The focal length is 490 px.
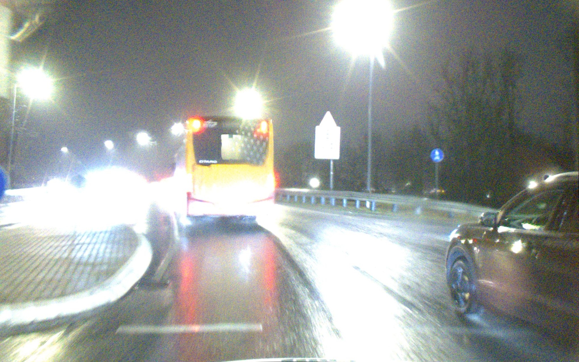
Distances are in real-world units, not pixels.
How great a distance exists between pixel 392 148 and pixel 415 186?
629cm

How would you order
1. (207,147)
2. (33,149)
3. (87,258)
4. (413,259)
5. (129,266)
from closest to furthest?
(33,149) < (129,266) < (87,258) < (413,259) < (207,147)

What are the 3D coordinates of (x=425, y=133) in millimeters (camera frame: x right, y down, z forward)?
(6548, -2110, 24403)

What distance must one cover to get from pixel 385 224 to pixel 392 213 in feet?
7.55

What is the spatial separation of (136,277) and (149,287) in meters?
0.51

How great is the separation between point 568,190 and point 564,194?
5 cm

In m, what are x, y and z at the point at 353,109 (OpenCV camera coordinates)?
(3.09, -3.40, 25.50)

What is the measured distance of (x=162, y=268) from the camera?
8.09 m

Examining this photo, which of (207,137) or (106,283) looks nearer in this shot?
(106,283)

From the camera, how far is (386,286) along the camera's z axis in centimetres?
684

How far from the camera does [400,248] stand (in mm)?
10287

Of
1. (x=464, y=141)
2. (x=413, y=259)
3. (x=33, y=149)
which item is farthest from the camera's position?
(x=464, y=141)

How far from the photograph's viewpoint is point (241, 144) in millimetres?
13405

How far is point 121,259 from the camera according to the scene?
318 inches

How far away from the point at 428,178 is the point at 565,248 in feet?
68.7

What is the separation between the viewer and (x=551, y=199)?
14.1 ft

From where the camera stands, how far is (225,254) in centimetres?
1322

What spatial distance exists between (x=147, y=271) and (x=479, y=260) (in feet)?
16.5

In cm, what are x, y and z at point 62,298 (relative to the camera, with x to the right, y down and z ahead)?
(-261, 129, 547)

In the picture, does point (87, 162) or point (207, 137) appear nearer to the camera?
point (87, 162)

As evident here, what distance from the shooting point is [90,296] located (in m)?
5.71

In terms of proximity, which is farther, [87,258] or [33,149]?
[87,258]

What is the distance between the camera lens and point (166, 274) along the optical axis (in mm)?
7668
